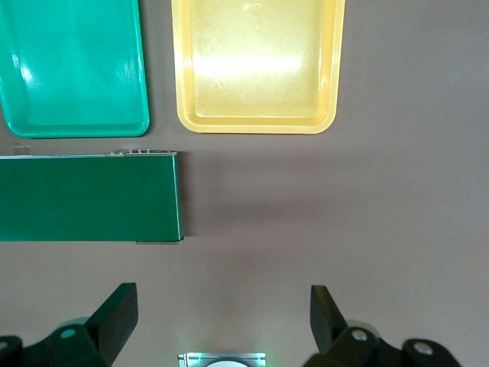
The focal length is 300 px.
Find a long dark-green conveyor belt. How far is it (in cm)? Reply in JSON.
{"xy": [85, 199], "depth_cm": 49.7}
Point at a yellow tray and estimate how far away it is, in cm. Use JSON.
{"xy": [257, 122], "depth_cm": 51.2}
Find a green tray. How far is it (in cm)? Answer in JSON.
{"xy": [77, 127], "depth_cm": 52.6}
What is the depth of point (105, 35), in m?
0.488
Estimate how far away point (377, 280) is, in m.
0.602
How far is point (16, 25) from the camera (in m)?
0.490
